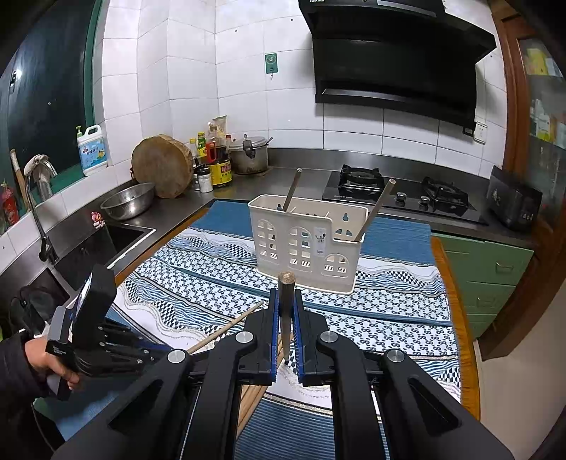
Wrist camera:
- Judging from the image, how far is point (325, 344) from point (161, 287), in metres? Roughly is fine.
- about 0.42 m
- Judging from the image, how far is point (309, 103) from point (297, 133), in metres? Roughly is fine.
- about 0.19 m
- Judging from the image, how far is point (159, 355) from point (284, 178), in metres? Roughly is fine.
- about 0.97 m
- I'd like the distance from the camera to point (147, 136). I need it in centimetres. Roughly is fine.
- about 92 cm
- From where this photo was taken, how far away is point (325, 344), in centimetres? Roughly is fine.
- about 8 cm
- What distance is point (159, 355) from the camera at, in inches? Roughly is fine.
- about 9 in
